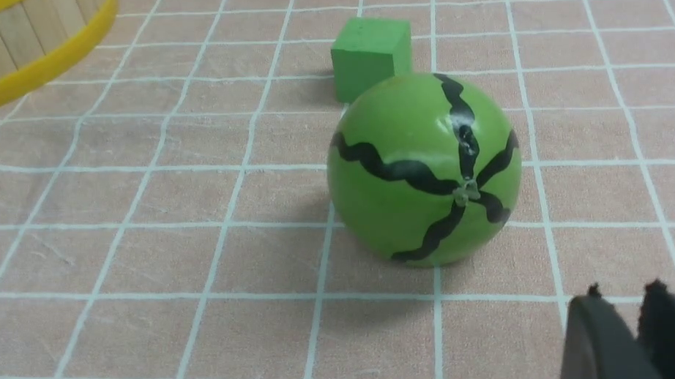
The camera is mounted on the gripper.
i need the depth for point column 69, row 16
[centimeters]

40.9 centimeters

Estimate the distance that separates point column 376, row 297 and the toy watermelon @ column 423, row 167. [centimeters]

6.6 centimeters

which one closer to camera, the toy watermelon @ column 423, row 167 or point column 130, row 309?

the toy watermelon @ column 423, row 167

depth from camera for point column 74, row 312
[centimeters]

27.7 centimeters

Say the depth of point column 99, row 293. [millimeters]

283 millimeters

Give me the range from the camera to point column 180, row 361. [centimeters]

25.4 centimeters

